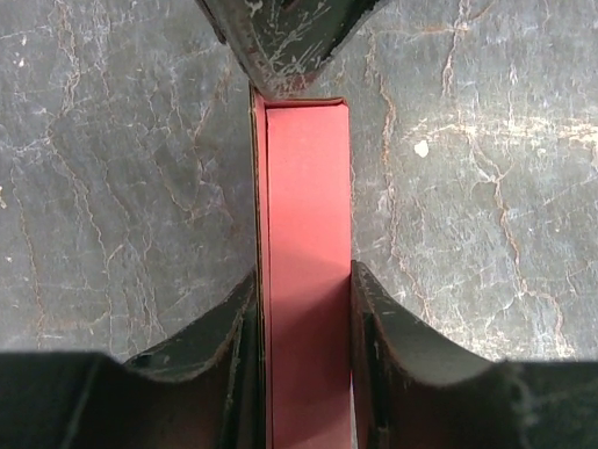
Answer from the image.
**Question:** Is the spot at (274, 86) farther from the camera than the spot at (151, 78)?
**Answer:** no

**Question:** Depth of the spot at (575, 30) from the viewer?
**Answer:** approx. 0.191 meters

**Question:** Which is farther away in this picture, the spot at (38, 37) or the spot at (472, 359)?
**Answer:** the spot at (38, 37)

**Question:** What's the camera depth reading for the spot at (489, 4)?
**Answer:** approx. 0.195 meters

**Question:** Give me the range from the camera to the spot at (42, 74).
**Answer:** approx. 0.219 meters

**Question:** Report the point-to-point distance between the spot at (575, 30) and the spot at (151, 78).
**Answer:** approx. 0.192 meters

